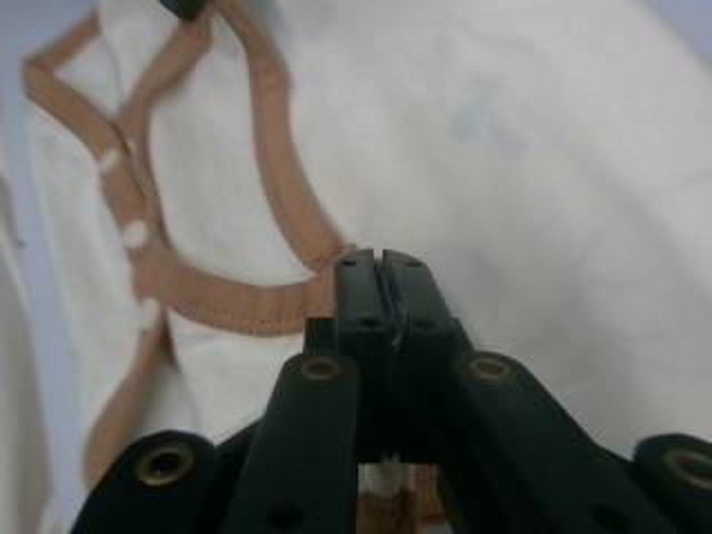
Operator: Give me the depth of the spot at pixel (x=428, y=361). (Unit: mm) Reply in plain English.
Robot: The spot at pixel (x=428, y=361) appears at a camera distance of 76 mm.
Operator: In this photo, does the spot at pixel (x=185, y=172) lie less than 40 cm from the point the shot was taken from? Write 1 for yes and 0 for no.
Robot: 1
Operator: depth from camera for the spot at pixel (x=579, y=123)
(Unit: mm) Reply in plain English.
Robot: From the lens, the spot at pixel (x=579, y=123) is about 152 mm away.
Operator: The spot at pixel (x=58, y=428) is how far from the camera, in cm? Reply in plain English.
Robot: The spot at pixel (x=58, y=428) lies at roughly 12.3 cm from the camera.
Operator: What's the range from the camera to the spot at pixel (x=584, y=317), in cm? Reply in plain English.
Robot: The depth of the spot at pixel (x=584, y=317) is 12.9 cm.
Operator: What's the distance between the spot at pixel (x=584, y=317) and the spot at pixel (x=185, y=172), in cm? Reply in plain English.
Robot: Measured in 3D, the distance from the spot at pixel (x=584, y=317) to the spot at pixel (x=185, y=172) is 12.4 cm.
